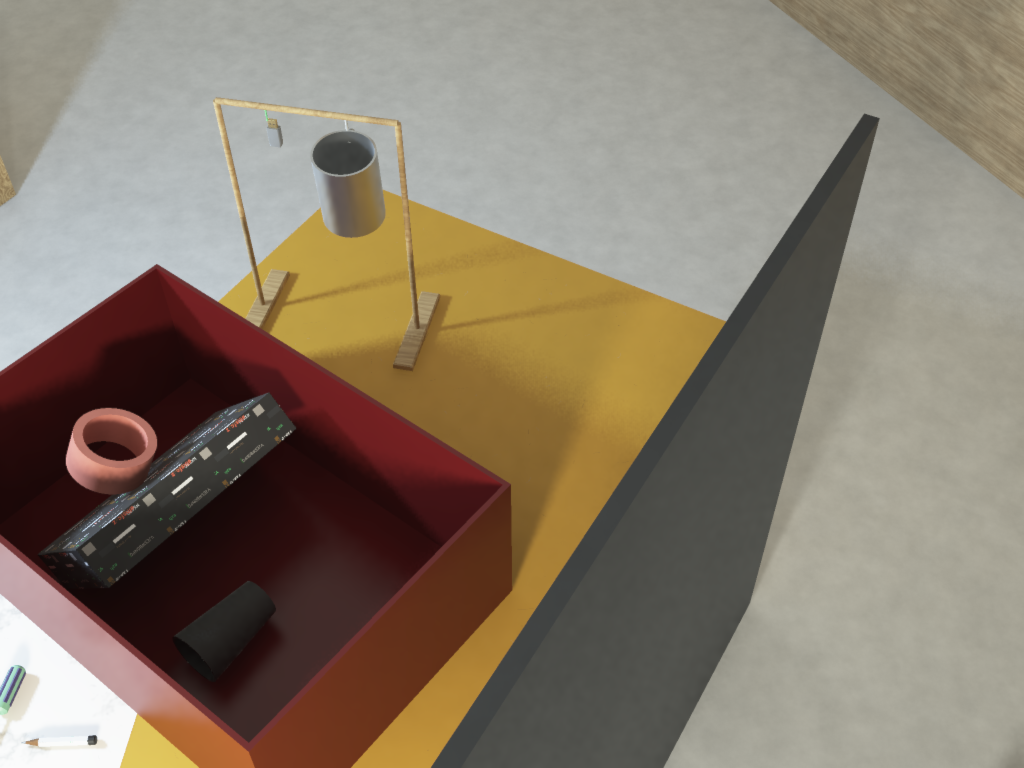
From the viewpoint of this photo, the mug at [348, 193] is 5 feet away.
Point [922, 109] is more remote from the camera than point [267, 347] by 6 feet.
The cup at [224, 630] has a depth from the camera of 5 feet.
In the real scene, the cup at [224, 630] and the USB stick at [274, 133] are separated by 2 feet, point to point.
